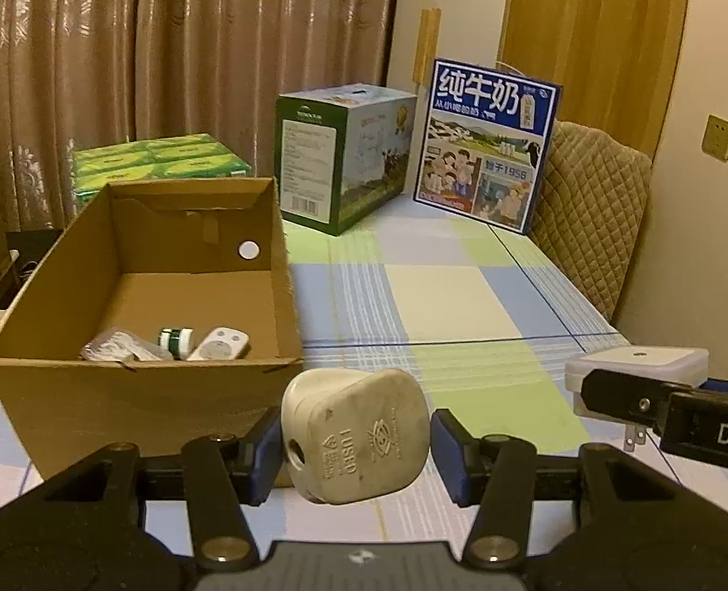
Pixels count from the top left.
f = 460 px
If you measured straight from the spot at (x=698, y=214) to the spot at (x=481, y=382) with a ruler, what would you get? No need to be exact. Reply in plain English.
Estimated: 81 cm.
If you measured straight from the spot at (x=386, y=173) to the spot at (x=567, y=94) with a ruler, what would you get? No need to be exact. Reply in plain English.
Estimated: 44 cm.
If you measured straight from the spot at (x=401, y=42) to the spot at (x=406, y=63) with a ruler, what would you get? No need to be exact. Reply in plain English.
Estimated: 11 cm.
